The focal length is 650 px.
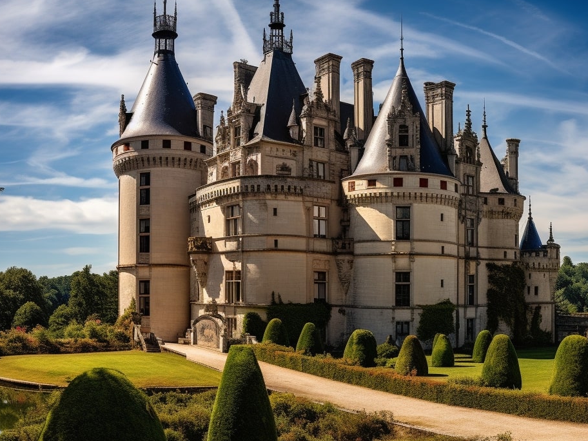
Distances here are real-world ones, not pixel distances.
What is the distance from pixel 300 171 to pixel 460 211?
12.1m

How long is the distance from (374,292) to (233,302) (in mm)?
9540

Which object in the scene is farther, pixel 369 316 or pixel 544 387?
pixel 369 316

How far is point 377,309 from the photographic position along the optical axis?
137 ft

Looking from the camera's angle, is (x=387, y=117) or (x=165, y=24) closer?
(x=387, y=117)

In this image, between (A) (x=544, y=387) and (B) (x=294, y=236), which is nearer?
(A) (x=544, y=387)

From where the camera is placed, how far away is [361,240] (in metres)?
43.1

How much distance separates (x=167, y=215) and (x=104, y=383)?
39.6 metres

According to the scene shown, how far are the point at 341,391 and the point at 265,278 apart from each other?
15.6 metres

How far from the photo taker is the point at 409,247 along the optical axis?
41.5 metres

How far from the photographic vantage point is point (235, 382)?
53.4 feet

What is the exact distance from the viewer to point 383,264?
42045 millimetres

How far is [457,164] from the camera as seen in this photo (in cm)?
4635

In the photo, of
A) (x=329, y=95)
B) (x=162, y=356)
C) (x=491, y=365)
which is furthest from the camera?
(x=329, y=95)

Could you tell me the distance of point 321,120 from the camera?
45019 mm

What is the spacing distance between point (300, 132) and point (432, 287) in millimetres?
13922

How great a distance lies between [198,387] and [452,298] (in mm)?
21022

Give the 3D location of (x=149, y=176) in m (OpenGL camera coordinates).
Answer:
(-11.19, 3.37, -50.67)

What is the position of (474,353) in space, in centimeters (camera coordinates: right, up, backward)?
(1051, -772, -3732)

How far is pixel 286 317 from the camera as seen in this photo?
41.6m

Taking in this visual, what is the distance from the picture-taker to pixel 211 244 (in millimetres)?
46672

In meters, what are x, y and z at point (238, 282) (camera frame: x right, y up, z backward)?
(-3.75, -4.16, -43.92)

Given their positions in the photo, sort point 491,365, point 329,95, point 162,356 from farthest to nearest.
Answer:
point 329,95 > point 162,356 > point 491,365
